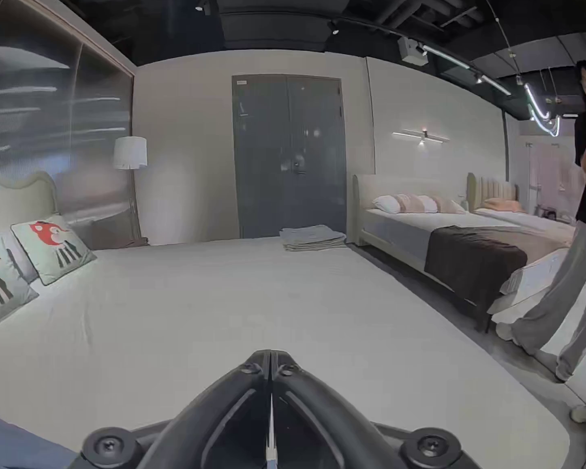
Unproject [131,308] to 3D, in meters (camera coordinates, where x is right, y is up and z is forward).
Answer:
(-0.464, -0.208, 0.531)

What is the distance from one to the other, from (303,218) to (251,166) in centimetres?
93.7

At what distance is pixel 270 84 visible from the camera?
259.0 cm

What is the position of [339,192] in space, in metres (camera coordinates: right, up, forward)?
(0.624, 0.569, 3.033)

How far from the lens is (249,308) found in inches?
22.46

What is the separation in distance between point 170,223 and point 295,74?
2569 mm

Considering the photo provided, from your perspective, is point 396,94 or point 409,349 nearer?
point 409,349

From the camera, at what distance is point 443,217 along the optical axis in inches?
86.85

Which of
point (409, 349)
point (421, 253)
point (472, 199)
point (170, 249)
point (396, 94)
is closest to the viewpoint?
point (409, 349)

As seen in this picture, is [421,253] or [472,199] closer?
[421,253]

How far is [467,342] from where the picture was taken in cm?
38.1

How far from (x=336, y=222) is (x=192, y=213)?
1.899m

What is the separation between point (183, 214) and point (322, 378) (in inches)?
111.24

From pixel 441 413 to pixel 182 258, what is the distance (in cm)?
109.2

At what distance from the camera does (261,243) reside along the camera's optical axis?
1217mm

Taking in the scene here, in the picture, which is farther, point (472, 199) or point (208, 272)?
point (472, 199)

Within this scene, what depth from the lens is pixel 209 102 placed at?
250.6 centimetres

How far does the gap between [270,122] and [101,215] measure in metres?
2.229

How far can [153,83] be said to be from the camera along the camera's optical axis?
7.511 feet

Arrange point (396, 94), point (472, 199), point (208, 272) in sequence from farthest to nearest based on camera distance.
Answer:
point (472, 199)
point (396, 94)
point (208, 272)

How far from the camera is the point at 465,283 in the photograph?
48.09 inches

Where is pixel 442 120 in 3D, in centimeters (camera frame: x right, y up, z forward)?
(248.7, 192.2, 303.8)

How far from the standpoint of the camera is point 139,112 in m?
2.334
